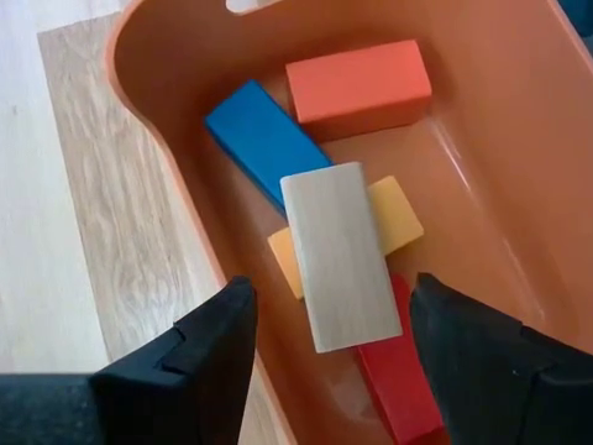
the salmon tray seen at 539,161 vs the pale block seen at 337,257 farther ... the salmon tray
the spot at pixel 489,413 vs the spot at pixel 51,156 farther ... the spot at pixel 51,156
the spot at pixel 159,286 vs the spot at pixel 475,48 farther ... the spot at pixel 159,286
